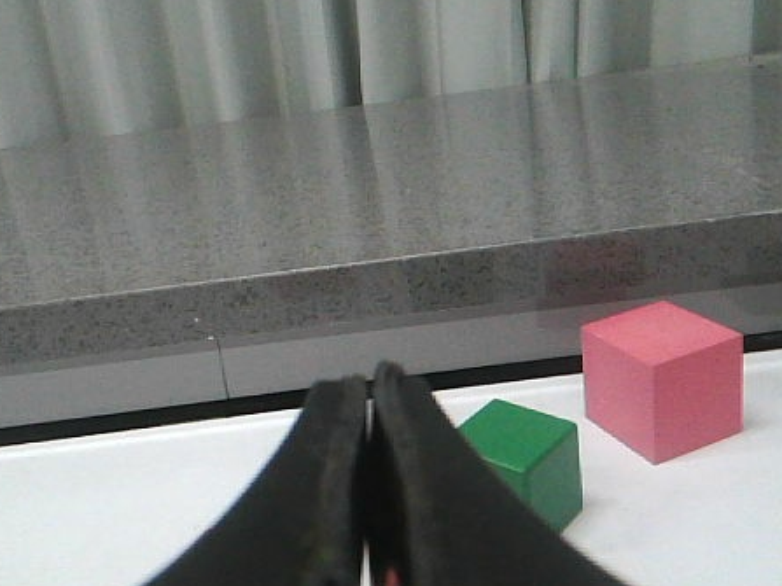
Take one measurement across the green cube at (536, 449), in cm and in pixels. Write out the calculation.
Physical size ≈ 6.2 cm
Edges: (492, 403), (581, 496)
Size in pixels = √((581 − 492)² + (496 − 403)²) = 129 px
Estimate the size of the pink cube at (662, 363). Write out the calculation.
Physical size ≈ 8.9 cm
Edges: (659, 303), (668, 459)
Size in pixels = √((668 − 659)² + (459 − 303)²) = 156 px
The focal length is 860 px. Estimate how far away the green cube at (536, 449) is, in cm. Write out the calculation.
Distance = focal length × physical size ÷ size in pixels = 860 × 6.2 ÷ 129 = 41.3 cm
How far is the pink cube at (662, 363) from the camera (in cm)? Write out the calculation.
Distance = focal length × physical size ÷ size in pixels = 860 × 8.9 ÷ 156 = 49.1 cm
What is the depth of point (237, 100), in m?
1.145
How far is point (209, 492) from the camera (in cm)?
49.1
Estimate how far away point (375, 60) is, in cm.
113.4
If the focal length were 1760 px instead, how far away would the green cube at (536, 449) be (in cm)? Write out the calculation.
Distance = focal length × physical size ÷ size in pixels = 1760 × 6.2 ÷ 129 = 84.6 cm
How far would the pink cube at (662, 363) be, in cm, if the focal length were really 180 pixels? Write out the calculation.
Distance = focal length × physical size ÷ size in pixels = 180 × 8.9 ÷ 156 = 10.3 cm
